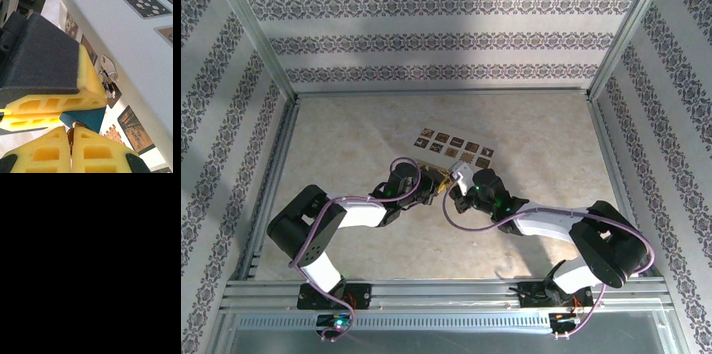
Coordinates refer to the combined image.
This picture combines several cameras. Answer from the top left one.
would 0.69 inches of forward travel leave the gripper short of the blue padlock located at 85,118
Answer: No
